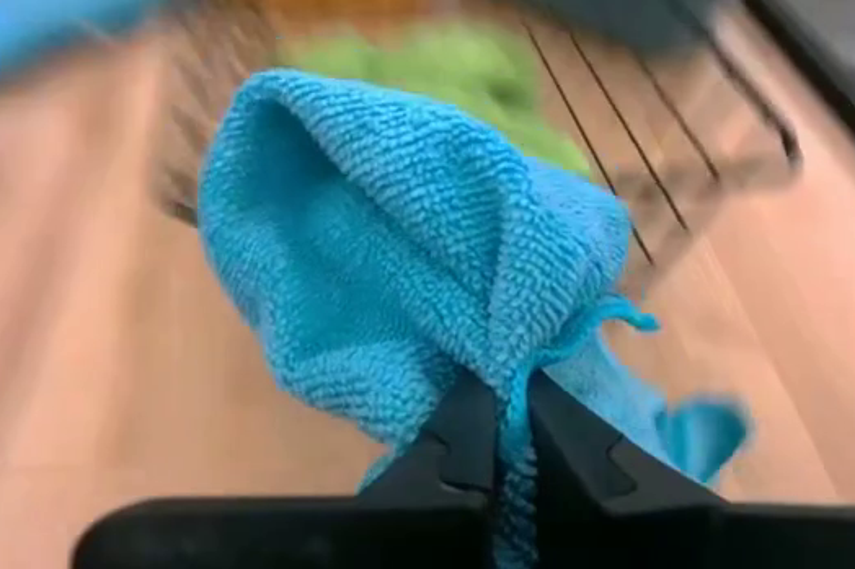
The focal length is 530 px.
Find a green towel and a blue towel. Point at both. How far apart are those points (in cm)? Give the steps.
Green towel: pixel (464, 64), depth ≈ 27.2 cm
Blue towel: pixel (416, 253), depth ≈ 11.0 cm
Difference in the image plane ≈ 11.1 cm
Depth difference = 27.2 - 11.0 = 16.2 cm
Straight-line distance = √(difference in the image plane² + depth difference²) = √(11.1² + 16.2²) = 19.6 cm
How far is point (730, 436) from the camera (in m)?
0.230
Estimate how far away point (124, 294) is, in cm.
27.5
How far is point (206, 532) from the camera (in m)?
0.035
